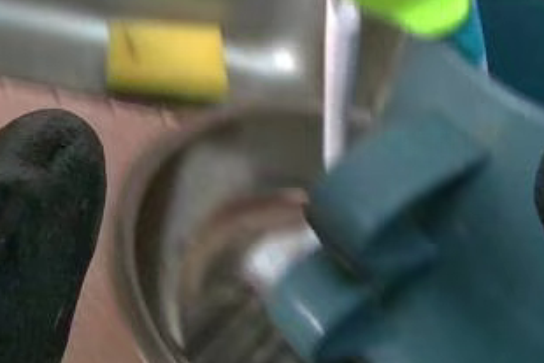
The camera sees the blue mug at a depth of 155 mm.
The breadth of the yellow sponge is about 92 mm.
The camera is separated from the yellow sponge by 561 mm.
